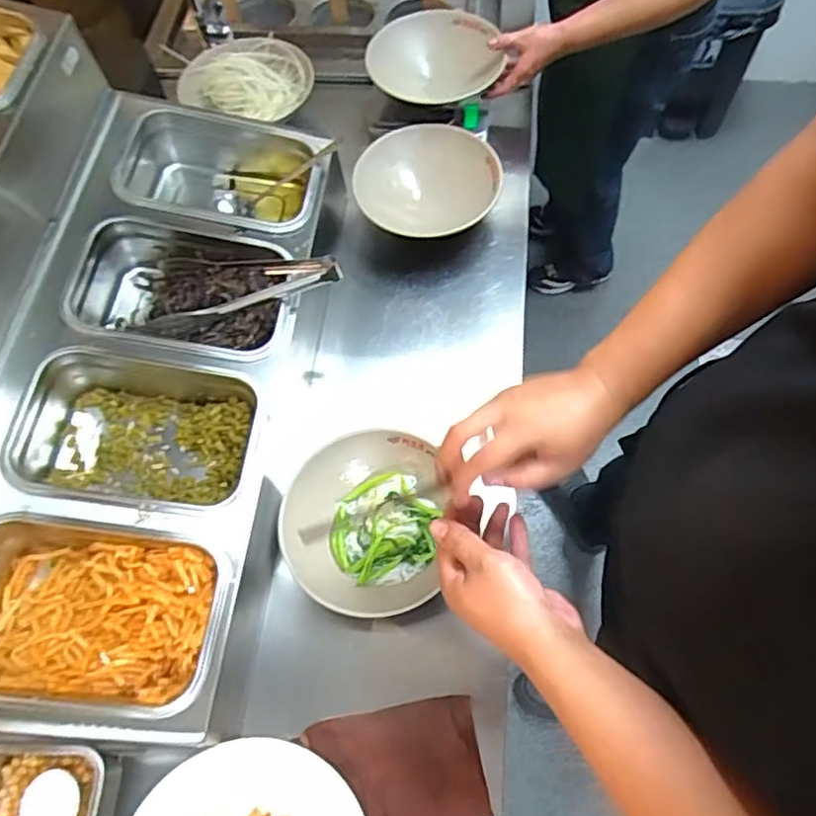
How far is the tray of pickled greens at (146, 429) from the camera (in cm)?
68.2
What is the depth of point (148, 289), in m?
0.69
